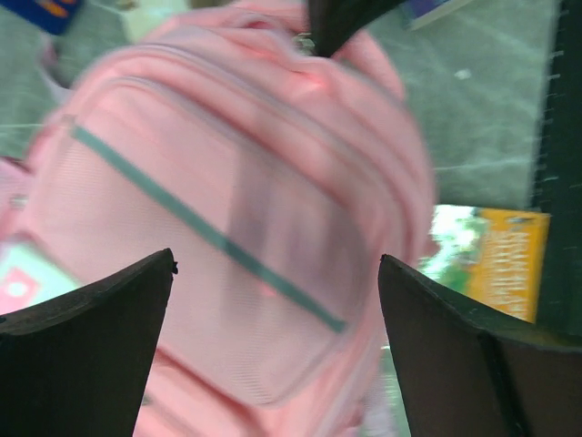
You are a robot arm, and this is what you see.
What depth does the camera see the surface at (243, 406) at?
The distance between the lens and the surface at (243, 406) is 0.250 m.
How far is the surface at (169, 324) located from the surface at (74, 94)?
The 3D distance between the surface at (169, 324) and the surface at (74, 94) comes to 0.170 m.
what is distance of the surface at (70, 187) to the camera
Looking through the camera, the surface at (70, 187) is about 0.236 m away.
